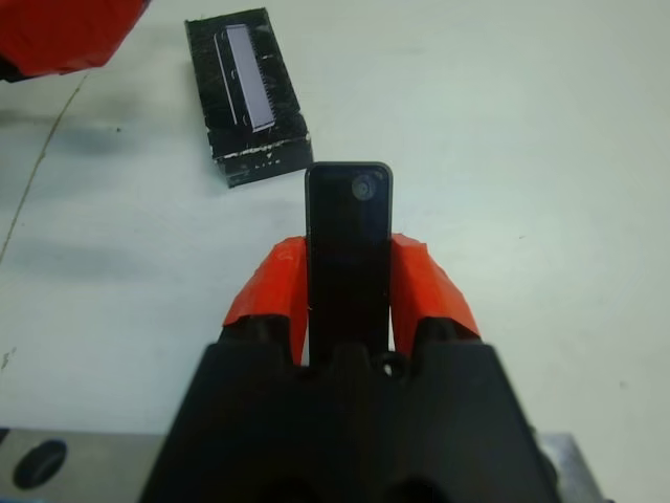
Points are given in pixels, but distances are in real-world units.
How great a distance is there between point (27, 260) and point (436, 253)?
23.1 centimetres

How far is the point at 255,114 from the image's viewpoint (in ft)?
0.56

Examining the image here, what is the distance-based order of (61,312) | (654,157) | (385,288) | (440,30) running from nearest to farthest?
(385,288) < (61,312) < (654,157) < (440,30)

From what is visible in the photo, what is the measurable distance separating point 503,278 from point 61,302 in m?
0.24

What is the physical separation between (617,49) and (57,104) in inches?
15.88

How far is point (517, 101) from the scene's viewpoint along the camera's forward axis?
0.21 meters

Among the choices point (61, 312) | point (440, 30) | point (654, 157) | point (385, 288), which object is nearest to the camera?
point (385, 288)

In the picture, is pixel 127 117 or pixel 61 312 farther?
pixel 127 117

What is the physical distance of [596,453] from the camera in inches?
5.55

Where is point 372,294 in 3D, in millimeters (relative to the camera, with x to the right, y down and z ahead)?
(10, 9, 116)

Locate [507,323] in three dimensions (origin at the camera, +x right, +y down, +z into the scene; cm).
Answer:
(8.3, 2.7, 16.1)

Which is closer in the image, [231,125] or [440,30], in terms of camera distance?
[231,125]

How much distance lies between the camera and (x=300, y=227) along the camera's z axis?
0.587 feet

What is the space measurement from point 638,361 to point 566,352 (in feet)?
0.12

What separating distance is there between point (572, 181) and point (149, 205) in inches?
9.94

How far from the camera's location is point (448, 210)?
0.18m

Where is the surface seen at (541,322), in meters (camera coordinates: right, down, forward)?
(0.101, 0.026, 0.161)

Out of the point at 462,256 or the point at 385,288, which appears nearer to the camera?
the point at 385,288

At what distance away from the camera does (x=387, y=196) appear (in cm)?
11.0

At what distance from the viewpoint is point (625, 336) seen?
157 millimetres

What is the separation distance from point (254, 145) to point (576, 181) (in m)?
0.19

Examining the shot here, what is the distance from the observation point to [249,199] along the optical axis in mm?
185

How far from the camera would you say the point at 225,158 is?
6.47 inches
